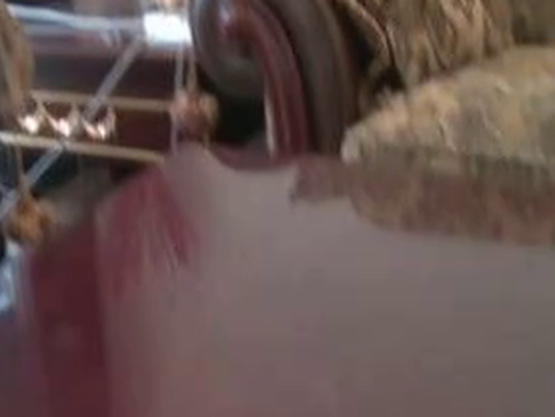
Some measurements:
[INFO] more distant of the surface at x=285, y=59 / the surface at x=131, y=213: The surface at x=285, y=59
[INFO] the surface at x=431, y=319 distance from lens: 19.3 inches
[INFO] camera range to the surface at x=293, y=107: 49.2 inches
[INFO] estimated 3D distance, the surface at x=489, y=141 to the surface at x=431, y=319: 26.1 inches
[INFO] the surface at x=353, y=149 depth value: 46.9 inches
